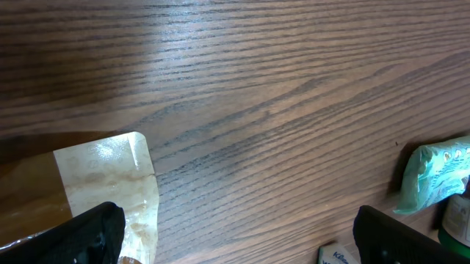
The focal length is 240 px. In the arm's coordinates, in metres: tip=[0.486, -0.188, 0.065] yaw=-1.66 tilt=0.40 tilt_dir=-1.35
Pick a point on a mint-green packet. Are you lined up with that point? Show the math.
Mint-green packet: at (438, 166)
Where the gripper would land: (194, 151)
Offset right in the image ≈ 0.226 m
Offset up in the image ≈ -0.040 m
Image right, in the arm's axes = (cos(yaw), sin(yaw)) = (cos(-1.66), sin(-1.66)) = (-0.089, -0.996)
Image up, in the arm's axes = (-sin(yaw), cos(yaw)) = (0.996, -0.089)
Move = offset right × image right + offset up × image up = 0.226 × (-0.089, -0.996) + (-0.040) × (0.996, -0.089) = (-0.060, -0.222) m
Target = tip + move = (0.486, -0.188) + (-0.060, -0.222) = (0.426, -0.410) m
Length of the move = √((-0.060)² + (-0.222)²) = 0.230 m
Lined up (within 0.02 m)? 0.230 ≥ 0.02, so no
